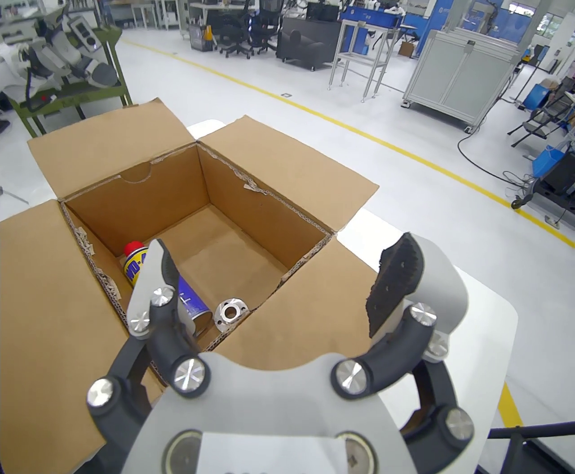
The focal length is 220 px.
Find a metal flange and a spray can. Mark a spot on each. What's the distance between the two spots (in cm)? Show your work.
Metal flange: at (229, 313), depth ≈ 33.8 cm
Spray can: at (134, 264), depth ≈ 31.9 cm
Offset in the image plane ≈ 16.1 cm
Depth offset = 33.8 - 31.9 = 1.9 cm
Straight-line distance = √(offset in the image plane² + depth offset²) = √(16.1² + 1.9²) = 16.2 cm
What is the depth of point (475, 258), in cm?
125.8
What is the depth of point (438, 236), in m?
1.352
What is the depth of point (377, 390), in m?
0.057
